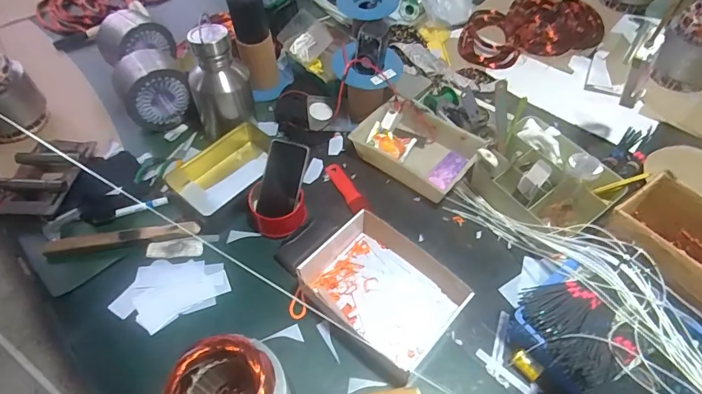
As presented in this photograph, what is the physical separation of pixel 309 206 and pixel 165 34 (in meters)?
0.604

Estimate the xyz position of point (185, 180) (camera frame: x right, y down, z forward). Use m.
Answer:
(-0.338, -0.033, 0.883)

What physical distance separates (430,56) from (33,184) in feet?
3.056

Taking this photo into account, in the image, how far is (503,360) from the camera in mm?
708

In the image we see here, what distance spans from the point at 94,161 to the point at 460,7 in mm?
1040

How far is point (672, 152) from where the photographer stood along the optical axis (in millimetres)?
957

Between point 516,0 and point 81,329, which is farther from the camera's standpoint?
point 516,0

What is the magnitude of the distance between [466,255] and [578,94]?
0.574 meters

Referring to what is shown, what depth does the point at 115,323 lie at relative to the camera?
0.743 m

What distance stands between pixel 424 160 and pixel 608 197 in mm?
361

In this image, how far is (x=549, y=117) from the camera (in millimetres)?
1012

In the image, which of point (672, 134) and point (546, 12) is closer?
point (672, 134)

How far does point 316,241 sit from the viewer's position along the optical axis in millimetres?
813

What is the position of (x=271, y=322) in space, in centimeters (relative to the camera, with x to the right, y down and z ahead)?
(-13.7, 21.8, 74.4)

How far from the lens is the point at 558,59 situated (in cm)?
118.2

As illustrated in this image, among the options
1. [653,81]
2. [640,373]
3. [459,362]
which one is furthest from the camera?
[653,81]

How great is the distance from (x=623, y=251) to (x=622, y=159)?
34.6 centimetres

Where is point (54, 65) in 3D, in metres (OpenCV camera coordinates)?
(-0.827, -0.367, 1.200)

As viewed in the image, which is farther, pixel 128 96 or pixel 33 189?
pixel 128 96

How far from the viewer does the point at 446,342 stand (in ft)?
2.360

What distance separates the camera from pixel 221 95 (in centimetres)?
87.1

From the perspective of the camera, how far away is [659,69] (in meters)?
1.118

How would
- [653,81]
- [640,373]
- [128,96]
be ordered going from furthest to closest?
[653,81], [128,96], [640,373]
